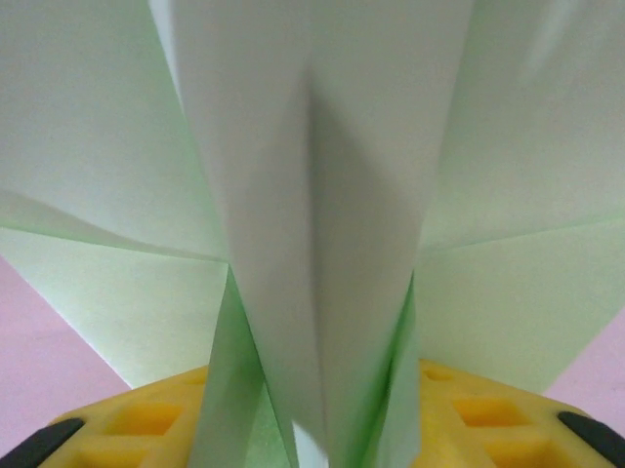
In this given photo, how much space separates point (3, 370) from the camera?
9.3 centimetres

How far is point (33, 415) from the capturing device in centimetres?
9.7

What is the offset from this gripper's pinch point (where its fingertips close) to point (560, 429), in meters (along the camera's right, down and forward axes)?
(0.036, -0.005, -0.036)

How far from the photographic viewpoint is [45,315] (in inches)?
3.56

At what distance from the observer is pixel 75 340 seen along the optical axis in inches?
3.61

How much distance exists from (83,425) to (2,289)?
0.156 feet

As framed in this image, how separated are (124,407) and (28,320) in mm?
42

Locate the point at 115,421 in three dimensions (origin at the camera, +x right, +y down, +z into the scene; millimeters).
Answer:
(-33, 32, 64)

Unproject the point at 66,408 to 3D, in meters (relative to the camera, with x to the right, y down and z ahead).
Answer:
(-0.062, 0.044, 0.096)

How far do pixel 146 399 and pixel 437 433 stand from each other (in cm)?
5.1

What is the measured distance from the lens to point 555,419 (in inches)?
2.38

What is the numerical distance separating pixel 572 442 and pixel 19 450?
8.0 centimetres

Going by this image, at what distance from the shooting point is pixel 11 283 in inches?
3.48

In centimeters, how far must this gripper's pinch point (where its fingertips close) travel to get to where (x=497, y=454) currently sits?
4.7

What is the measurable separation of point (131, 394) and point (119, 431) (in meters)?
0.01

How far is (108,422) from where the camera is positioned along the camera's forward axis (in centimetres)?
6.3

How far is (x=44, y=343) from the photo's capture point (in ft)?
0.30

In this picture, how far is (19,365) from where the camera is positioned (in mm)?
93

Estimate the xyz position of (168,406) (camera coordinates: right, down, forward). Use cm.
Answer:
(-2.5, 3.0, 6.7)
